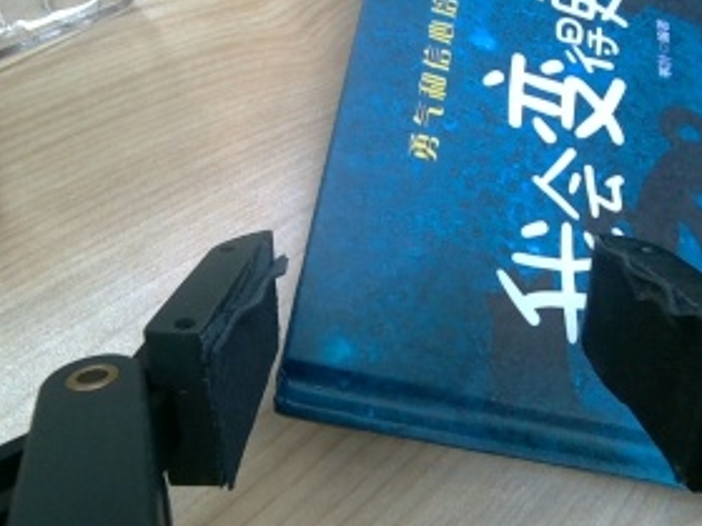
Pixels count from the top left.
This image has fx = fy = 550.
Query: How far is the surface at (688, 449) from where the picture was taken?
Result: Estimated at 70 mm.
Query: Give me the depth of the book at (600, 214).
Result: Somewhere near 123 mm.
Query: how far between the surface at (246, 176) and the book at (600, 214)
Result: It's about 93 mm.
